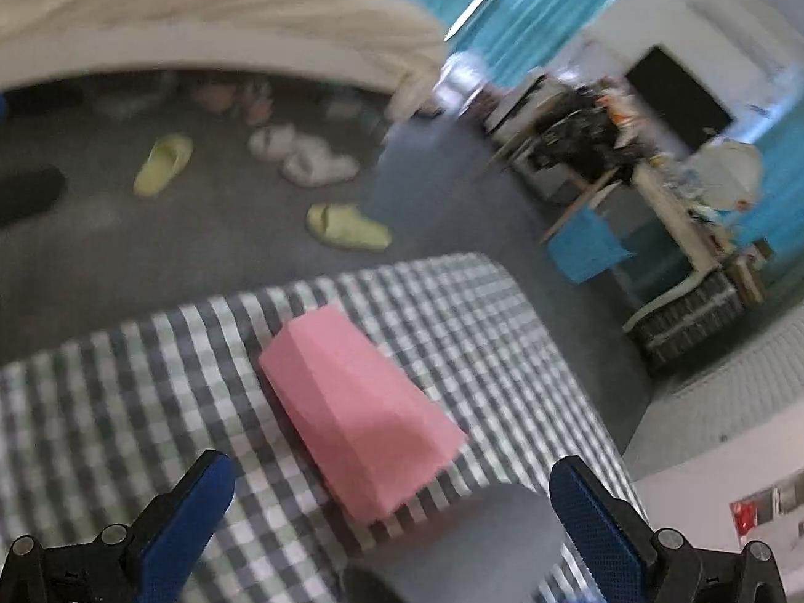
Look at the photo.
<question>How long is the pink block in reality?
Options: 0.091 metres | 0.183 metres</question>
<answer>0.091 metres</answer>
<question>For my lab report, what is the width of the pink block?
Options: 0.054 metres | 0.030 metres</question>
<answer>0.054 metres</answer>
<question>I'd like the distance from the camera to the pink block.
Options: 0.302 metres | 0.152 metres</question>
<answer>0.152 metres</answer>
<question>From this vantage point, how far off is the grey cup?
Options: 0.116 metres | 0.069 metres</question>
<answer>0.116 metres</answer>
